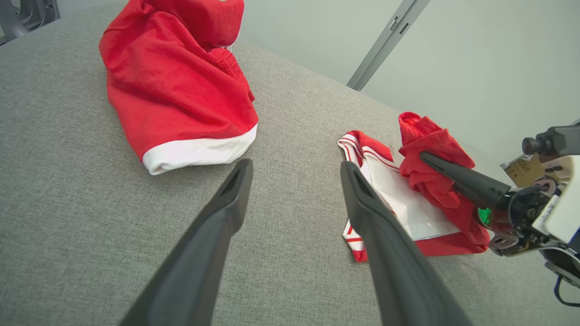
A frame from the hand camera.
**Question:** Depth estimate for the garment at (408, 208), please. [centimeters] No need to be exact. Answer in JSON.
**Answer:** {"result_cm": 27}

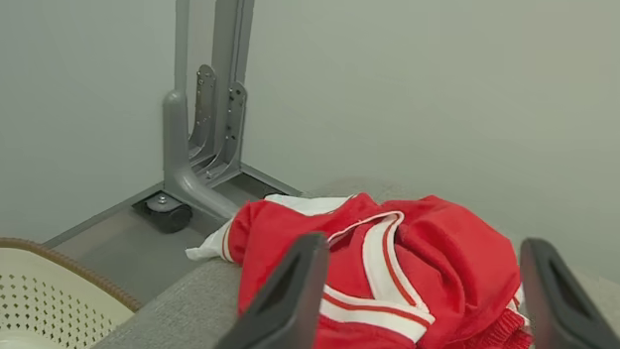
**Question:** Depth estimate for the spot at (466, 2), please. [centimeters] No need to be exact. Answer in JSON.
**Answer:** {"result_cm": 55}

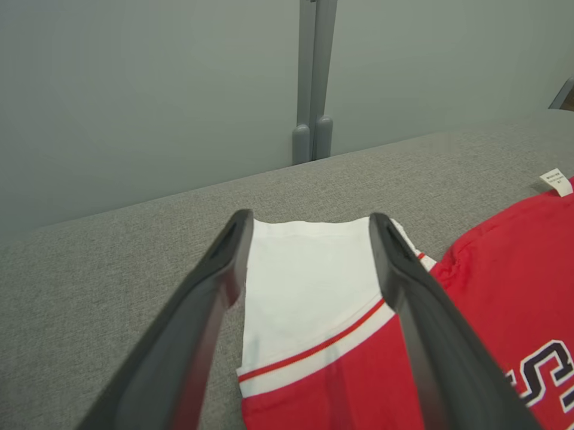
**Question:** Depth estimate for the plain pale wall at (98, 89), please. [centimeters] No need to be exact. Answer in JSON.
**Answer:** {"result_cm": 38}

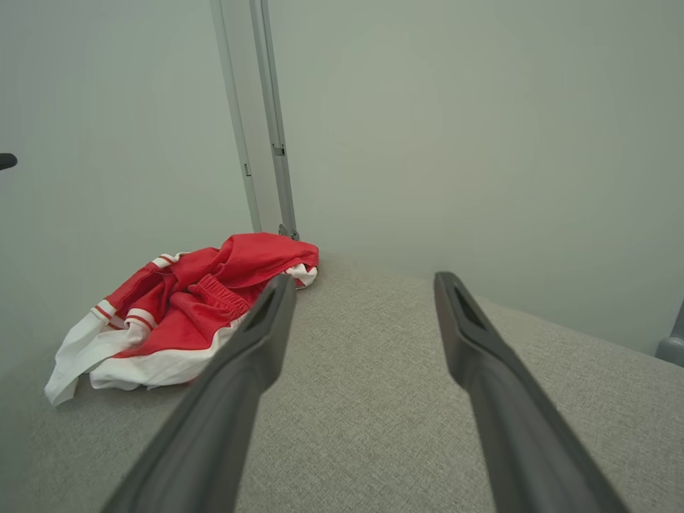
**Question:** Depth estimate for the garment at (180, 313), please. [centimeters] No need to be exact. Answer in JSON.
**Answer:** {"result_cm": 35}

